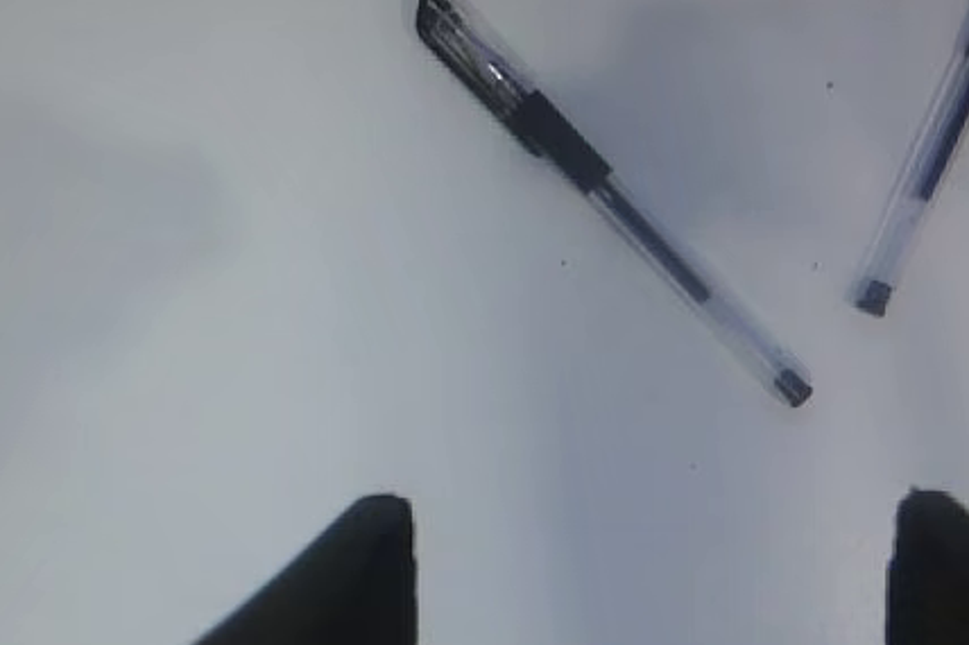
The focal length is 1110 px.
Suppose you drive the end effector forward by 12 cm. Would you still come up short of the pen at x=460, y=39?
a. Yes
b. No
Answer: a. Yes
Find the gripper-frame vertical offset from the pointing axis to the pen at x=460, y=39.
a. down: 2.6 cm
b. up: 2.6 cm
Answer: b. up: 2.6 cm
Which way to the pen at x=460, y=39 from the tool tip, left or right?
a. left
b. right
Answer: a. left
